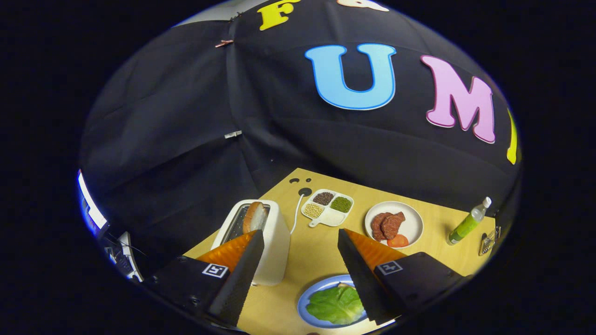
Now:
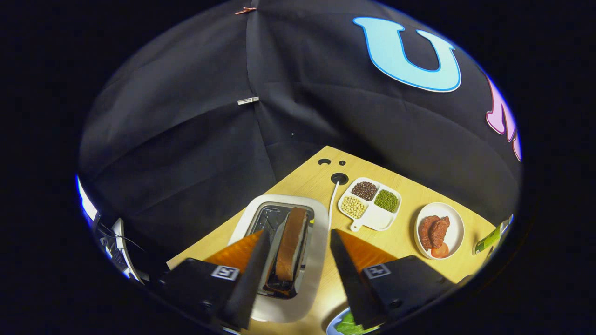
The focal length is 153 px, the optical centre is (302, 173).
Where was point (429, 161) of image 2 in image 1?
[380, 169]
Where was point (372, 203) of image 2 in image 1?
[328, 206]
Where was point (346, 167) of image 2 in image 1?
[311, 183]
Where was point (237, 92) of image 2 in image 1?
[223, 127]
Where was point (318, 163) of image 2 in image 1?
[290, 182]
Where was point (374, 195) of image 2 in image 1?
[330, 201]
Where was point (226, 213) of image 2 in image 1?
hidden
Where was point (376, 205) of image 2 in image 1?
[331, 208]
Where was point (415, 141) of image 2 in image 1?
[364, 154]
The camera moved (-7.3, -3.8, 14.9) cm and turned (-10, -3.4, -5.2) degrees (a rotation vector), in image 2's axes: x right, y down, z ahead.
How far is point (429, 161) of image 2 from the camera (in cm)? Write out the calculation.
Same point in image 1: (380, 169)
Lens distortion: too large to triangulate
Depth ≈ 38.0 cm
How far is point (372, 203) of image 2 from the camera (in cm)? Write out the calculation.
Same point in image 1: (328, 206)
Lens distortion: too large to triangulate
Depth ≈ 35.5 cm
